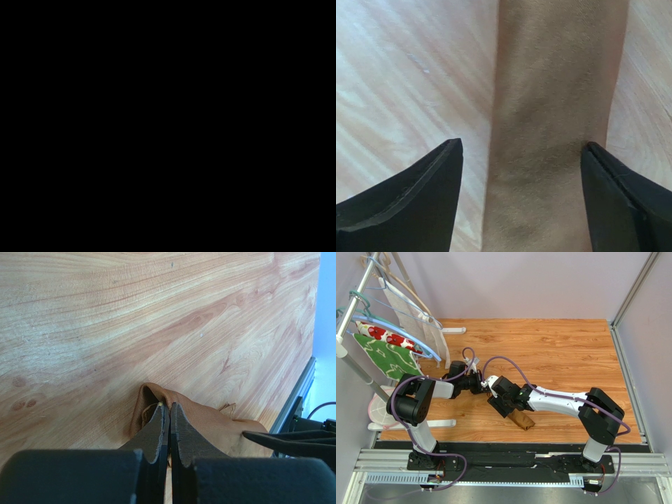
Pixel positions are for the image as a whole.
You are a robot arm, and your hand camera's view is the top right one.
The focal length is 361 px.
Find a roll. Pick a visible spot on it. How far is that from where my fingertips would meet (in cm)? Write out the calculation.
Where the fingertips would meet: pixel (519, 148), depth ≈ 14.9 cm
Roll: pixel (562, 33), depth ≈ 15.2 cm
Ahead = object depth − fingertip depth = 15.2 − 14.9 = 0.3 cm
Right of the fingertips ≈ 1.8 cm
Down from the fingertips ≈ -4.8 cm
Straight-line distance = √(ahead² + right² + down²) = √(0.3² + 1.8² + (-4.8)²) = 5.1 cm
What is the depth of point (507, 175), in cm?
16.9
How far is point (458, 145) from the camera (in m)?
0.145
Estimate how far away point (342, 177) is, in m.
0.191
